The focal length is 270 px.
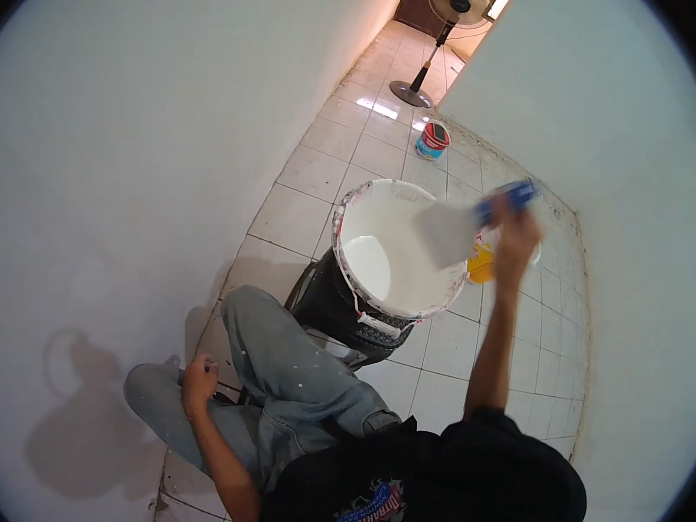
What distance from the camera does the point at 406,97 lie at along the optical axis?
194.4cm

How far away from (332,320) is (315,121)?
1340 millimetres

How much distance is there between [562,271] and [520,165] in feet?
3.588

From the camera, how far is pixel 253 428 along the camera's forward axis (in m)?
0.409

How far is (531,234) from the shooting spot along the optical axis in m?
0.258

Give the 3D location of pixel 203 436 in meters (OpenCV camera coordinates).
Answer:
(-0.236, 0.290, 0.322)

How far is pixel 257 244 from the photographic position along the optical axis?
1.098 meters

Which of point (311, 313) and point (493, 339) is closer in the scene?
point (493, 339)

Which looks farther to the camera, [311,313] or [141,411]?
[311,313]

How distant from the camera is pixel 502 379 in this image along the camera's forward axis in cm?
30.7

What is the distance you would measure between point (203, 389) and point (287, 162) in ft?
3.872

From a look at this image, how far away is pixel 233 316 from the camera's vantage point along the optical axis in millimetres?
492

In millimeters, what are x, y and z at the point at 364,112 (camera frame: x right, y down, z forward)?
(127, -1016, 1629)

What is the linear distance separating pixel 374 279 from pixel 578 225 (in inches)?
102.21

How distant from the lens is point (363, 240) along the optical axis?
0.658 m

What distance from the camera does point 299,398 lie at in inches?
17.04

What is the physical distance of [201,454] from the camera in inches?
12.52

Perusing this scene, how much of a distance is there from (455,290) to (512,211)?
0.251 metres

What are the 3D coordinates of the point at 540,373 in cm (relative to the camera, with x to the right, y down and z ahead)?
(121.5, 68.2, 123.2)

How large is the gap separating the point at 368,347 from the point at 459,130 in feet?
6.674
